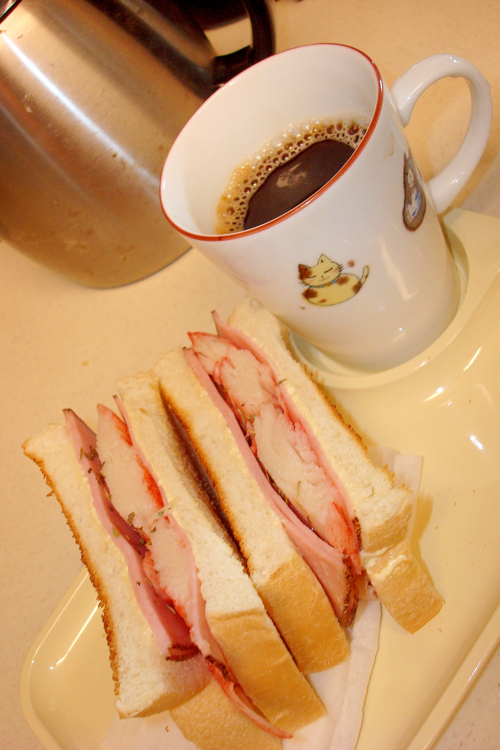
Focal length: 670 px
What's the range from the camera to the white bread slice near column 220, row 568 in inches?
=> Approximately 8.4 in.
how wide would u say the sandwich near column 296, row 466 is
Use inches.
=> 2.0 in wide.
Jaw opening for the mug handle near column 476, row 122 in inches?
=> I'd put it at 1.1 in.
Please compute the straight-line distance between the white bread slice near column 220, row 568 and the sandwich near column 296, row 466. Use inches.
=> About 1.6 in, straight-line.
Estimate the camera's range to the mug handle near column 476, row 122. Use inches.
=> Close to 8.1 in.
